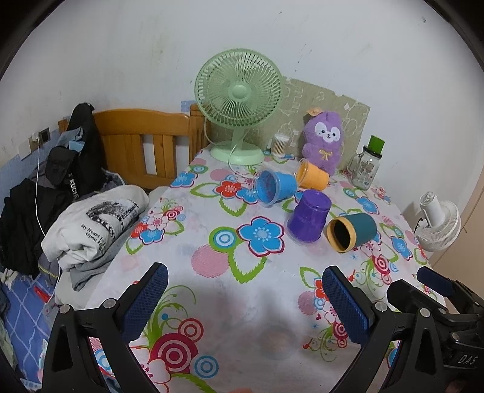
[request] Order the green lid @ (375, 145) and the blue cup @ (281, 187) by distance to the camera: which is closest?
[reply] Looks like the blue cup.
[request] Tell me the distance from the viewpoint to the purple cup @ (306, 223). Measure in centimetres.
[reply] Roughly 29.3 centimetres from the viewpoint.
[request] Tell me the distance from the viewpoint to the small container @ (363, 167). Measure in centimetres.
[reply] Roughly 50.1 centimetres.
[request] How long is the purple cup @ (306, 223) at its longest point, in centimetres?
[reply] Looks like 9.2 centimetres.
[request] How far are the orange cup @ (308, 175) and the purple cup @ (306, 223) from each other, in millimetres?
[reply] Looks like 187 millimetres.
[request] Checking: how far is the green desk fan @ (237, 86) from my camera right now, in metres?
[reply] I'd estimate 0.354 metres.
